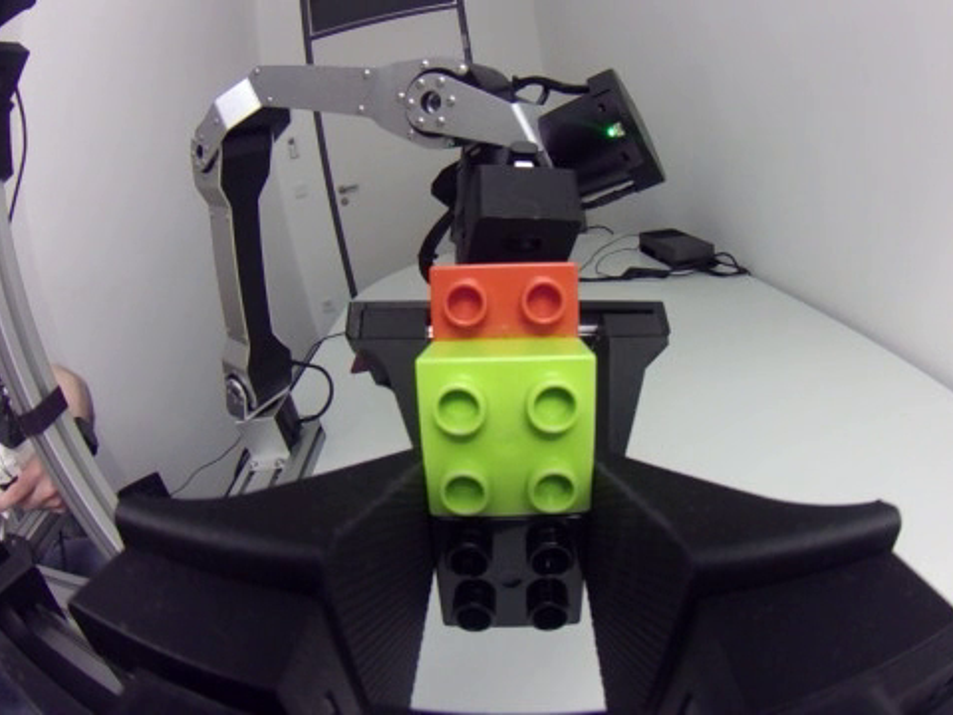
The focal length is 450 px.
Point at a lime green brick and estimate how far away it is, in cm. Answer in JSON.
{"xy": [505, 388], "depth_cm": 8.8}
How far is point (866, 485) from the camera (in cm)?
33.9
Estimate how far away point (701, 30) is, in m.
0.842
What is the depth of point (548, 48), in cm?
217.3
